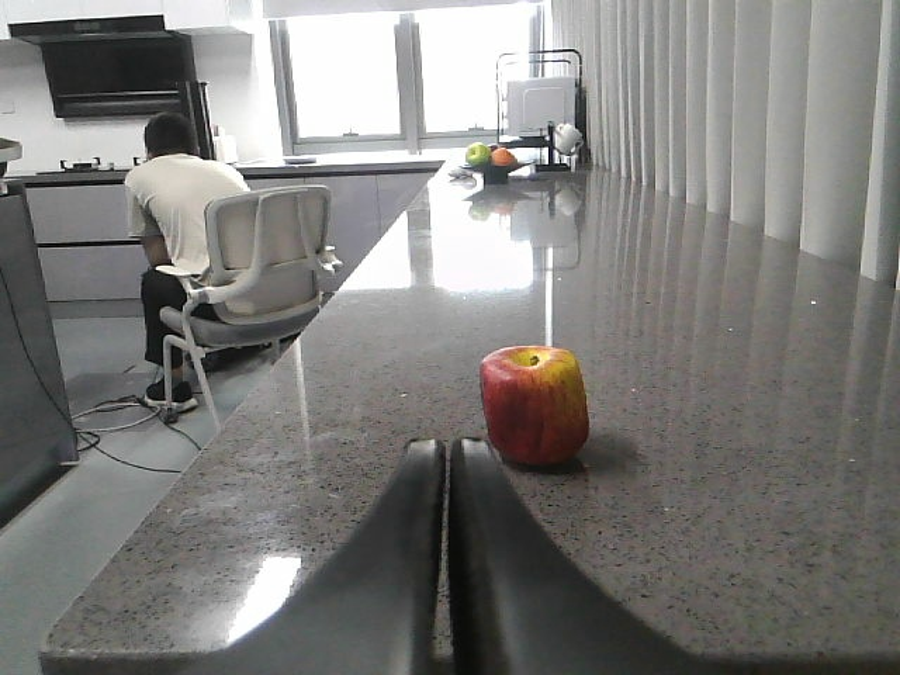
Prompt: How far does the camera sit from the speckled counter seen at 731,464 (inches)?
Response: 16.5 in

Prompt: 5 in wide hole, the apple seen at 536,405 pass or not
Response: yes

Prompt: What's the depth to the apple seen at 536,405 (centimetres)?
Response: 40.2 cm

